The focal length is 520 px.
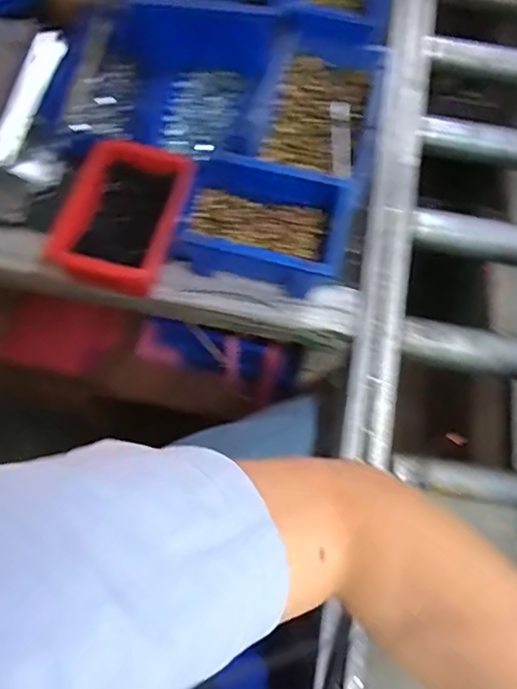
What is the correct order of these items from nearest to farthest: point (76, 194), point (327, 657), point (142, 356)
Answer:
1. point (327, 657)
2. point (76, 194)
3. point (142, 356)

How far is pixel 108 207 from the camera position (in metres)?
0.533

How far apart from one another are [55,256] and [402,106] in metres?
0.467

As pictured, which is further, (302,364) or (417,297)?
(417,297)

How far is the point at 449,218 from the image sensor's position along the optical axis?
619 millimetres

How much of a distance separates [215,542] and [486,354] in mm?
442

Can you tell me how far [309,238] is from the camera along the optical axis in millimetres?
499

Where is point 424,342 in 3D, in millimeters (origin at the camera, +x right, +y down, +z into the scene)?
(174, -2, 541)

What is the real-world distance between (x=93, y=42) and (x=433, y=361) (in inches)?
19.01

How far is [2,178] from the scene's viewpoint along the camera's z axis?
53.7cm

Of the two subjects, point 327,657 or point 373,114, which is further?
point 373,114

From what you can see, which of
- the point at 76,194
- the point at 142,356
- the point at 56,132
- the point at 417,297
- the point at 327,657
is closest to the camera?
the point at 327,657

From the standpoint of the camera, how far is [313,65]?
1.846 feet

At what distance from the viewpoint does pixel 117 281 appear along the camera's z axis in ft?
1.598

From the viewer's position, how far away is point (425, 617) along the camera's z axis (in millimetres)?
218

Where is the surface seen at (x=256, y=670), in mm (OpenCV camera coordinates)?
(-2, 318, 503)

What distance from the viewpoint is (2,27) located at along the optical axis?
579 millimetres

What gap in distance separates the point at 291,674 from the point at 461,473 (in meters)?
0.261

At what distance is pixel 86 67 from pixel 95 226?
171 millimetres

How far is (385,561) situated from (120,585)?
122mm

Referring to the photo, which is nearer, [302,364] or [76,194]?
[76,194]

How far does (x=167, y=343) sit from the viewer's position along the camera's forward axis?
0.776 metres

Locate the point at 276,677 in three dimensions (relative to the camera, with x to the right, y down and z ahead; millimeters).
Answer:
(18, 329, 509)
